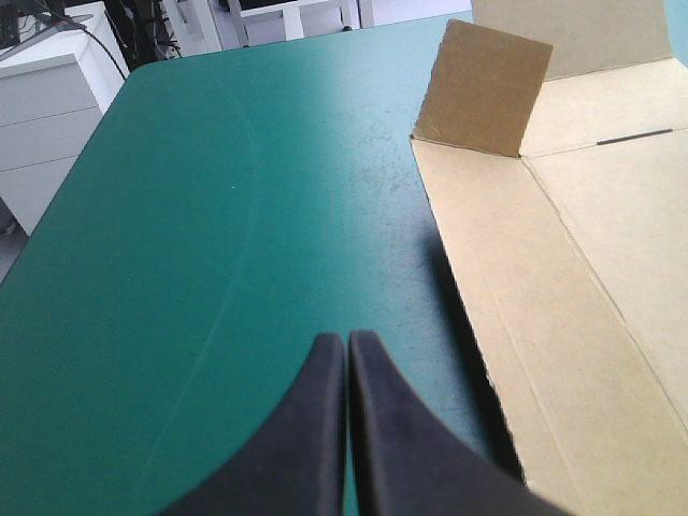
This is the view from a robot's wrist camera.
How much distance separates the camera from point (153, 180)? 511 mm
Which object lies further away from the lens, point (220, 428) or point (41, 187)? Point (41, 187)
Guess how far point (239, 411) is from the lens. 310 mm
How far off is point (325, 349) from whoever took this picture? 106 mm
